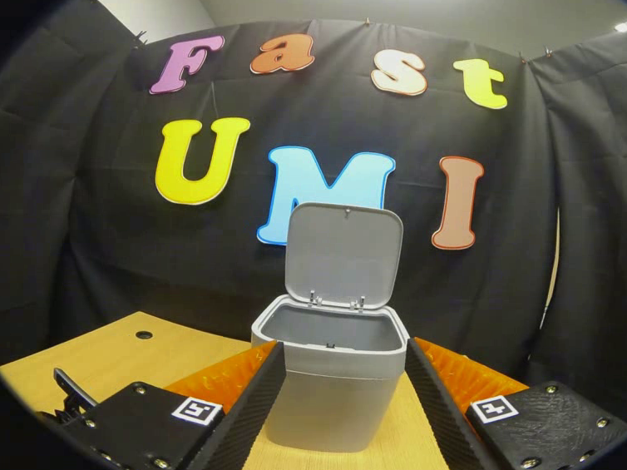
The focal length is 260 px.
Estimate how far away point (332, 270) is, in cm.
45.2
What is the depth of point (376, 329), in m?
0.467
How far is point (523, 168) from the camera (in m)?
0.672
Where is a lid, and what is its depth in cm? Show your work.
Location: (344, 238)
Edges: (286, 248), (397, 262)
Size in the image = sqrt((397 - 286)^2 + (262 - 248)^2) = 112 px
Physical size ≈ 19.2 cm
Distance = focal length * physical size / size in the image = 260 * 19.2 / 112 = 44.6 cm
